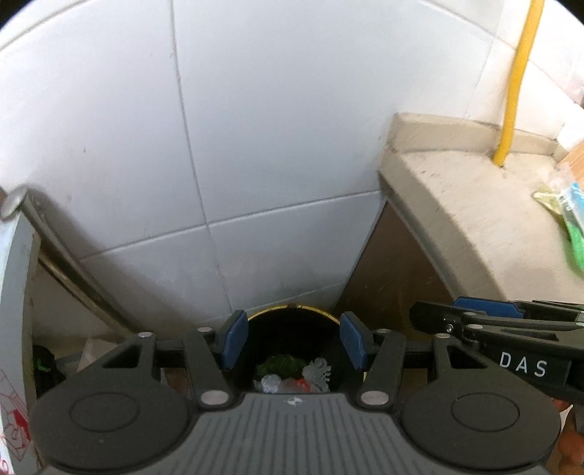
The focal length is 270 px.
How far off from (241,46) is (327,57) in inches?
2.77

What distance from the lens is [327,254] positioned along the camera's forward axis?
0.43 metres

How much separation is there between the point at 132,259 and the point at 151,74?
218 mm

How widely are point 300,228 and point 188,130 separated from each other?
196 millimetres

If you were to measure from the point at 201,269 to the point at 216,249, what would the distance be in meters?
0.05

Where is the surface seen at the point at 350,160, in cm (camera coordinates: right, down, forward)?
(6.3, -10.0, 28.3)

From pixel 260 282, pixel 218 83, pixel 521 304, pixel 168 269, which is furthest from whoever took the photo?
pixel 260 282

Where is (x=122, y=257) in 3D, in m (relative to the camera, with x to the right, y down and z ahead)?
(-0.202, 0.007, 0.274)

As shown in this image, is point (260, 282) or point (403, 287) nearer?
point (403, 287)

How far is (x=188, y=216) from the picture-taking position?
26.9cm

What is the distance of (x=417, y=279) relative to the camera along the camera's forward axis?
0.32 metres

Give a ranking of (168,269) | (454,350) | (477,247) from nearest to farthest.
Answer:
(454,350), (477,247), (168,269)

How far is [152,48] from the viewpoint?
0.416 feet

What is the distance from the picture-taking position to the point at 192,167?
0.22m

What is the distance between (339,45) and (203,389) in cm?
23.6

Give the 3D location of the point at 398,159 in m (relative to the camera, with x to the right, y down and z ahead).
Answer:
(0.114, -0.099, 0.267)

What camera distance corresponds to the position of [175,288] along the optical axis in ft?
1.19

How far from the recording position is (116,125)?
0.528ft

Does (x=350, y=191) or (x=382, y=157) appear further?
(x=350, y=191)

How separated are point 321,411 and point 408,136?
0.28 metres

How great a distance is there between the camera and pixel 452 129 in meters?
0.26

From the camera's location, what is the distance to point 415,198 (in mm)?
258

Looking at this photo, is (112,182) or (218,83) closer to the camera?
(218,83)
